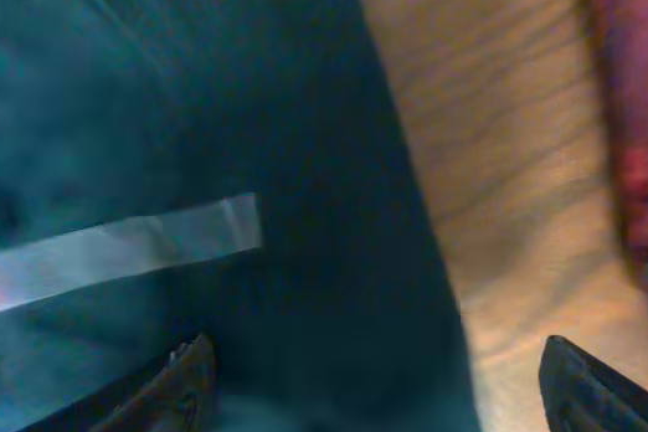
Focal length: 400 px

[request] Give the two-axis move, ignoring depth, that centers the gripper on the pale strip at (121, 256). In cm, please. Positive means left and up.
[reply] [7.8, 1.1]
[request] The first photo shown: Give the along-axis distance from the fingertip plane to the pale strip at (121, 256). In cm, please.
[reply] 3.3
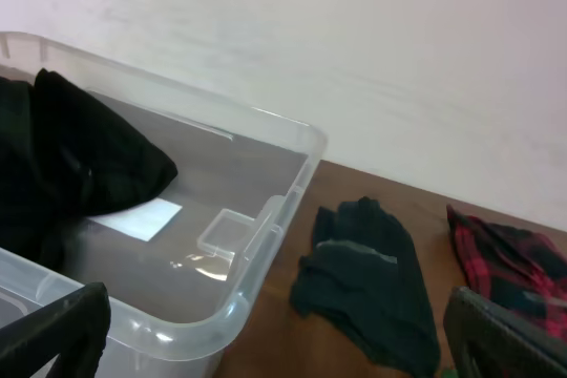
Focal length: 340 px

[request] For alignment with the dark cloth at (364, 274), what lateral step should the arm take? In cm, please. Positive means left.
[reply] -8.3
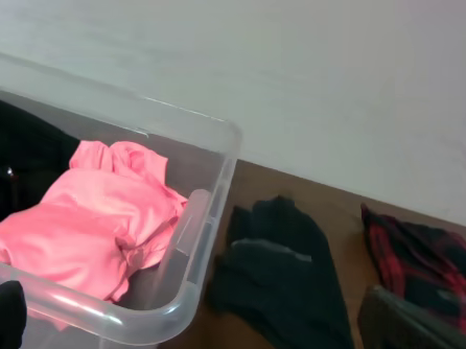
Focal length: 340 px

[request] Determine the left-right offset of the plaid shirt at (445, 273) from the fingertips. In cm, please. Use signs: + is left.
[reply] -29.2
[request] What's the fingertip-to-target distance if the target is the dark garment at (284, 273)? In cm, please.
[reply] 25.3
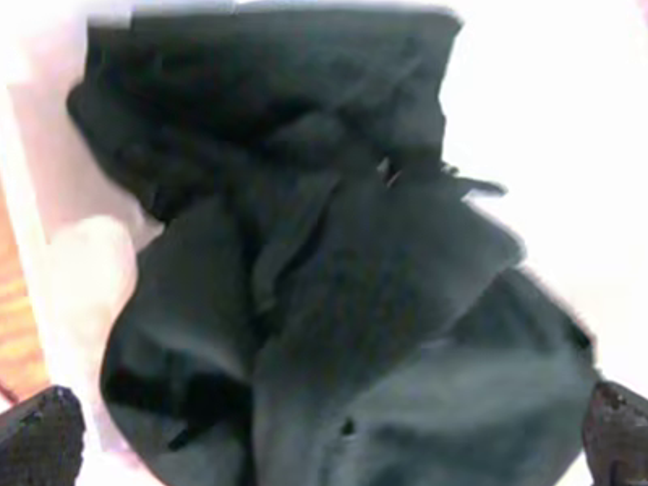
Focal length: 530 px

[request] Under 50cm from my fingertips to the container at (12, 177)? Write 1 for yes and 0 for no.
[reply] 1
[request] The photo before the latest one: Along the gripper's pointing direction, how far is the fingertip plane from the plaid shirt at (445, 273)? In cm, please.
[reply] 24.2
